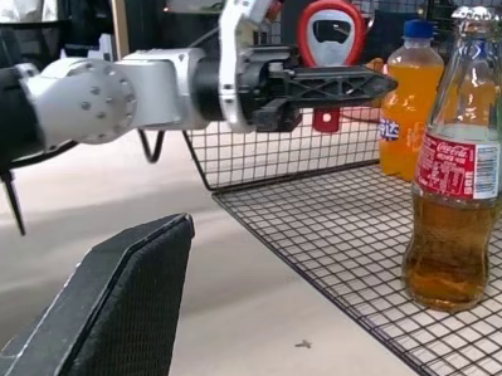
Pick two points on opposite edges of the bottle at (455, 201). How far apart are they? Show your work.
Real size: about 17.5 cm
Opposite edges: (435, 308), (493, 10)
Apparent size = sqrt((493 - 435)^2 + (308 - 10)^2) = 304 px
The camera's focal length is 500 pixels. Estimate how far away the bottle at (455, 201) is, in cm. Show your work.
Distance = focal length * real size / apparent size = 500 * 17.5 / 304 = 28.8 cm
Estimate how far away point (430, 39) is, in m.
0.48
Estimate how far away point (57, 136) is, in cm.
31.7
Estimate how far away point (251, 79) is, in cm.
33.7
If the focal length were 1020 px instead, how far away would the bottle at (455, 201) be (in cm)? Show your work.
Distance = focal length * real size / apparent size = 1020 * 17.5 / 304 = 58.7 cm
